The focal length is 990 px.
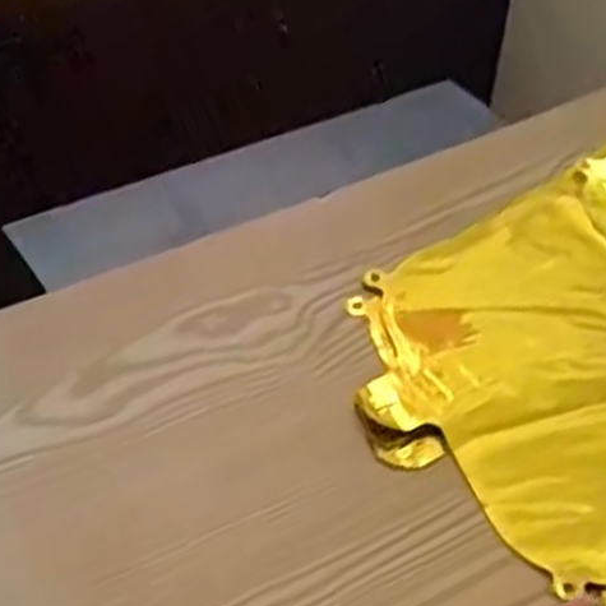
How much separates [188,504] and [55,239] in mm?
290

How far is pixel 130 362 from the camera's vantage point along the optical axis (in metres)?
0.568

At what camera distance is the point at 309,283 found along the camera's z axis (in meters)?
0.627

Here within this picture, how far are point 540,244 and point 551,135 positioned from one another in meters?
0.126

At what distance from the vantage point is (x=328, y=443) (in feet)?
1.737

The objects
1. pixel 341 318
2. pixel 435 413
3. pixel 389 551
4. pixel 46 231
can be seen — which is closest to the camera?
pixel 389 551

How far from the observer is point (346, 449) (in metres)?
0.528

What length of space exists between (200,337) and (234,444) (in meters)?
0.084

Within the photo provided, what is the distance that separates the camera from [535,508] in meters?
0.507

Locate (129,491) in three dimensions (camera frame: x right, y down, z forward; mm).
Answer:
(-88, 95, 500)

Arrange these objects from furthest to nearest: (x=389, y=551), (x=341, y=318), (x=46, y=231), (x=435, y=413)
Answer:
(x=46, y=231) > (x=341, y=318) > (x=435, y=413) > (x=389, y=551)

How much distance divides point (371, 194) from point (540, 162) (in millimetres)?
133

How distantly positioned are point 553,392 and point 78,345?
0.274m

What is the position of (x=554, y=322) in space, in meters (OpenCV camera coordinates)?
(0.154, 0.012, 0.607)

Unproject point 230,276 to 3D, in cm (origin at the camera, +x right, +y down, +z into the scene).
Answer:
(-4.6, -1.7, 62.5)

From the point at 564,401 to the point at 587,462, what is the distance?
0.041m

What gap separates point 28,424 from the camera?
0.528 metres

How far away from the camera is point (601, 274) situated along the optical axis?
647 mm

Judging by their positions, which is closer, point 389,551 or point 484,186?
point 389,551

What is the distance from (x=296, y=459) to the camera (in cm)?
52.1

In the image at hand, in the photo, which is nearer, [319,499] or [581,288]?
[319,499]

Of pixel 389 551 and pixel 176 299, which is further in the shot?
pixel 176 299

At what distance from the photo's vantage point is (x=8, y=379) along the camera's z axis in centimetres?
55.3
